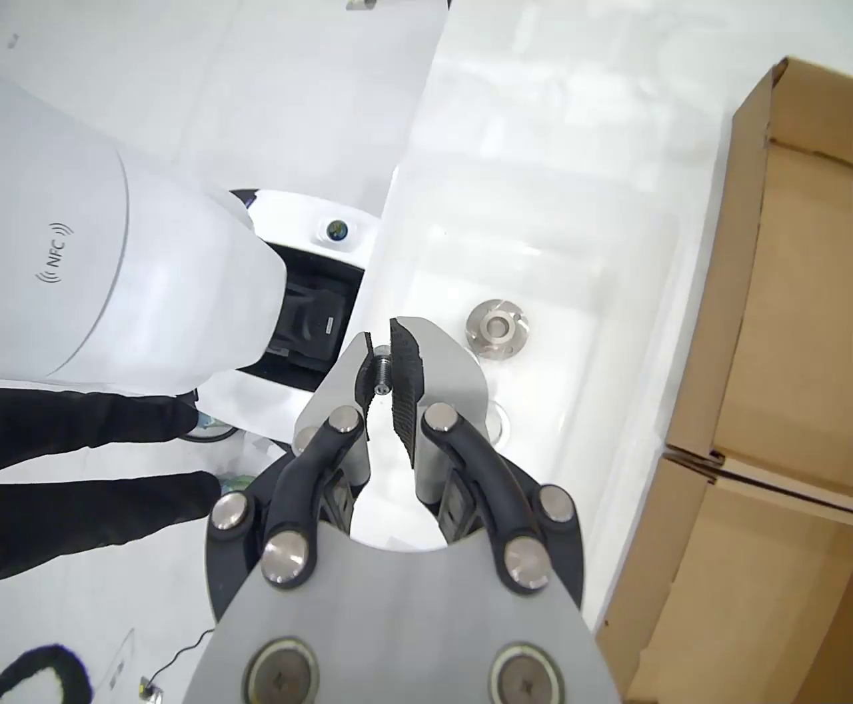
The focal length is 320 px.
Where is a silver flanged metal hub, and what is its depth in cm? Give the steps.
Location: (498, 328)
Edge pixels: (467, 339), (527, 320)
Size in pixels = sqrt((527 - 467)**2 + (339 - 320)**2) = 63 px
True size ~ 5.6 cm
Depth = focal length * true size / size in pixels = 320 * 5.6 / 63 = 28.4 cm
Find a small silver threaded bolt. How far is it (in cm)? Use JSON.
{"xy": [381, 369], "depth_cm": 12.4}
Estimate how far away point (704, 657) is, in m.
0.23
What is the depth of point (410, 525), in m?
0.30
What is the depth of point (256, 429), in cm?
69.2
